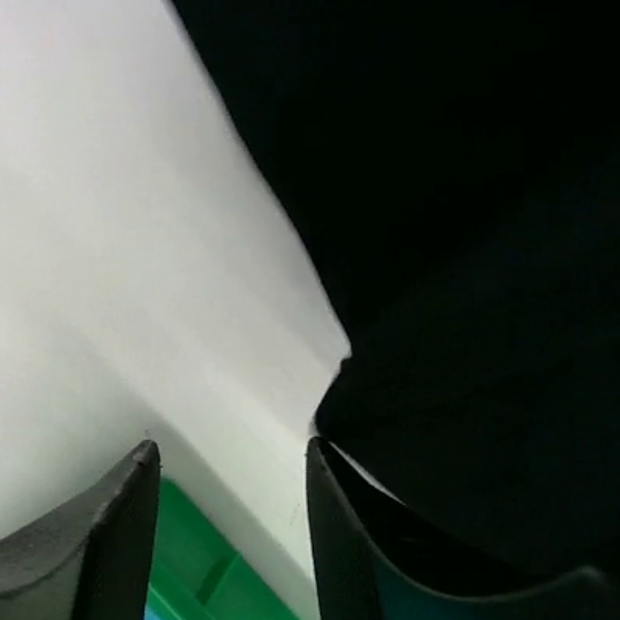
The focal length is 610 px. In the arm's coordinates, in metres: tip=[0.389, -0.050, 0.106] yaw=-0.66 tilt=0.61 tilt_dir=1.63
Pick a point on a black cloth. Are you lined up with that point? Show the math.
Black cloth: pixel (493, 171)
Where the gripper would land if lowered vertically: (333, 330)
Offset right in the image ≈ 0.046 m
Offset up in the image ≈ 0.058 m
Image right, in the arm's axes = (cos(yaw), sin(yaw)) = (cos(-0.66), sin(-0.66)) = (0.790, -0.613)
Image up, in the arm's axes = (-sin(yaw), cos(yaw)) = (0.613, 0.790)
Move = offset right · image right + offset up · image up = 0.046 · (0.790, -0.613) + 0.058 · (0.613, 0.790) = (0.072, 0.018) m
Target = tip + move = (0.389, -0.050) + (0.072, 0.018) = (0.461, -0.032) m
Distance to move = √(0.072² + 0.018²) = 0.074 m
Lined up (within 0.02 m)? 0.074 ≥ 0.02, so no
